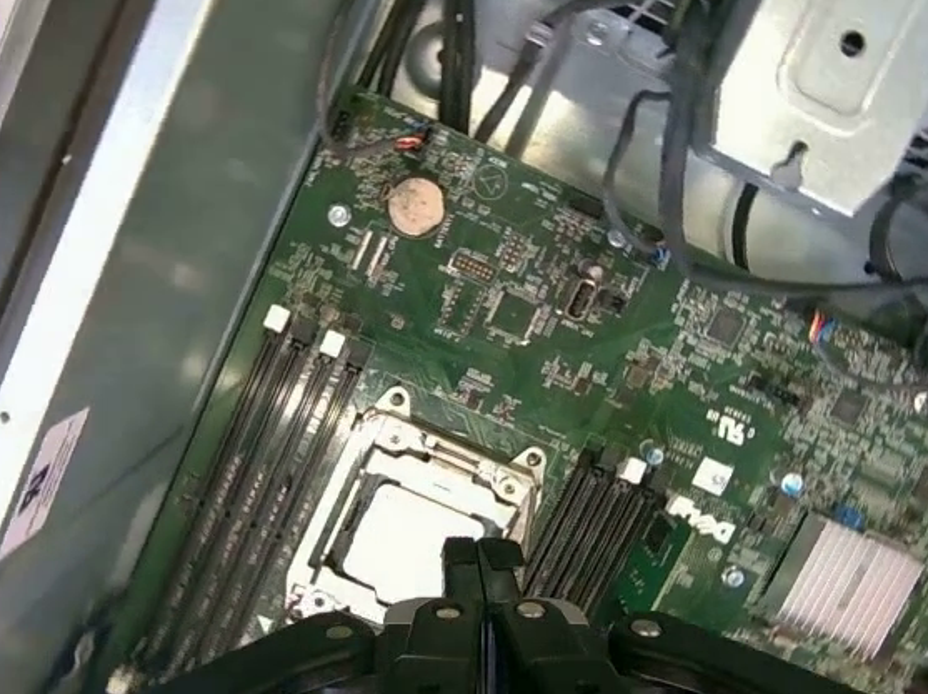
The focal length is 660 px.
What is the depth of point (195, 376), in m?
0.22
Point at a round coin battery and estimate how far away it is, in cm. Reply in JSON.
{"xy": [412, 205], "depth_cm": 23.3}
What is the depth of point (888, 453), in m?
0.26
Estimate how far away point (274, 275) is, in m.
0.24
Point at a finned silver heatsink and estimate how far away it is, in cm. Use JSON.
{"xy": [850, 588], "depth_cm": 25.1}
